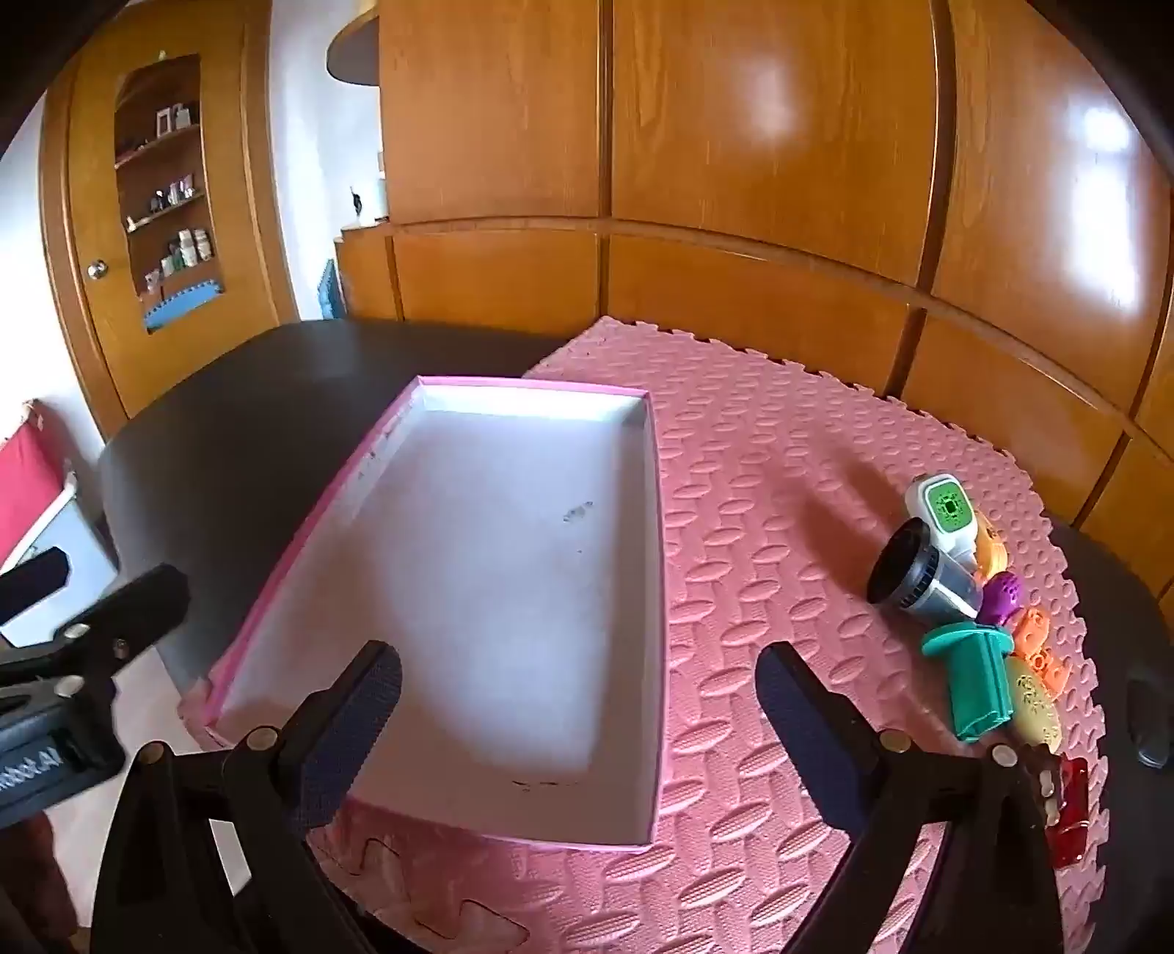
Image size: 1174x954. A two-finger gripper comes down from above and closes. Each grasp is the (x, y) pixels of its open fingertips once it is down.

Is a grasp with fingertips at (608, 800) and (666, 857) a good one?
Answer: Yes

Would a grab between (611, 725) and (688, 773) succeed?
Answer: Yes

